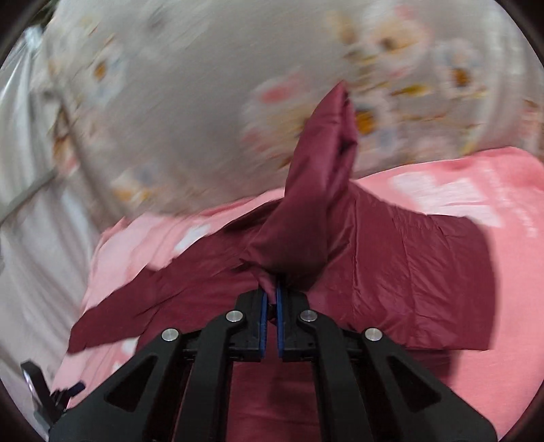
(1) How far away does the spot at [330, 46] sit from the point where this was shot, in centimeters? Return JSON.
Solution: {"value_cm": 27.6}
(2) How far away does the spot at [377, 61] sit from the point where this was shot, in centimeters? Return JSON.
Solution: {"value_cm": 28.4}
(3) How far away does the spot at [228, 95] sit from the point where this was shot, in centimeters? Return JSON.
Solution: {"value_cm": 35.5}
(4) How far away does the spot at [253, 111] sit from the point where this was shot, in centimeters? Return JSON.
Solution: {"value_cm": 37.8}
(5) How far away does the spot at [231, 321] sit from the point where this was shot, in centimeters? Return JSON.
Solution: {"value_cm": 7.2}
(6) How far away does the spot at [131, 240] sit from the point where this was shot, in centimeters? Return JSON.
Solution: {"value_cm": 53.6}
